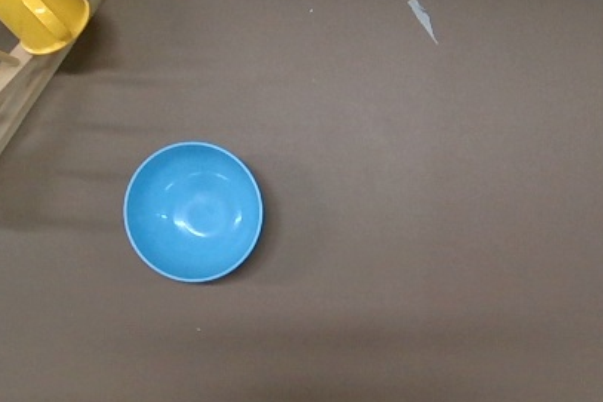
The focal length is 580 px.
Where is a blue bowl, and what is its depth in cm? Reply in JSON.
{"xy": [193, 211], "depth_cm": 58.5}
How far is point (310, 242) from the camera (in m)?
0.593
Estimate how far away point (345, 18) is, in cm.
58.6
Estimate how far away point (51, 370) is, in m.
0.604
